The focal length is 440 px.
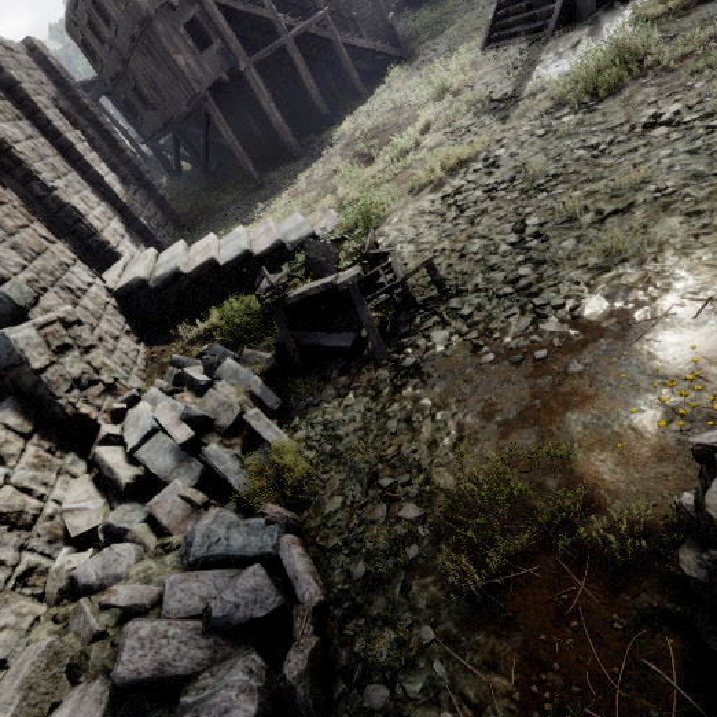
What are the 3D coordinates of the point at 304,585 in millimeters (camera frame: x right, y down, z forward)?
(-455, 1915, 3668)

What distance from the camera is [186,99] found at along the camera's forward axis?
18.3 metres

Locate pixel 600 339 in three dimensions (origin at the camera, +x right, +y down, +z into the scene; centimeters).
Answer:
(226, -17, 412)

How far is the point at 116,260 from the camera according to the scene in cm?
1106

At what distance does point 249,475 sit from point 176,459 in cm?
97

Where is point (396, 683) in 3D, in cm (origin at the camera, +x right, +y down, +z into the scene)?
(26, 221, 296)

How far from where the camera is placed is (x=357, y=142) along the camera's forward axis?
52.9 ft

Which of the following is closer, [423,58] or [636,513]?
[636,513]

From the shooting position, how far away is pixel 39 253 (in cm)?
792

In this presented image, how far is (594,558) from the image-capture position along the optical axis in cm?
290

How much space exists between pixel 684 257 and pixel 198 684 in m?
5.51

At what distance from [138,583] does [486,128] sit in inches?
406

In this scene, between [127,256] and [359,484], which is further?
[127,256]

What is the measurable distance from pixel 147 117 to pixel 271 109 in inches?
312

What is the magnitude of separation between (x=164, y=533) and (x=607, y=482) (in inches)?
175

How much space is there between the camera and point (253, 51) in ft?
65.8

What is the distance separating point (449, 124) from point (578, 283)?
323 inches

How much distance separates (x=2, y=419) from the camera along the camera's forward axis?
5.11 metres

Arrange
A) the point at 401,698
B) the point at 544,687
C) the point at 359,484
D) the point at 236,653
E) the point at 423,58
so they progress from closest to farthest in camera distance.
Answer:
1. the point at 544,687
2. the point at 401,698
3. the point at 236,653
4. the point at 359,484
5. the point at 423,58

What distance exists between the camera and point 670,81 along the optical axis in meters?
6.93

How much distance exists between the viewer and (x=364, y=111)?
741 inches

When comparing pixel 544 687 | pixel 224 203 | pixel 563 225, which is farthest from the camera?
pixel 224 203

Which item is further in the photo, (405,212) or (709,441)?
(405,212)
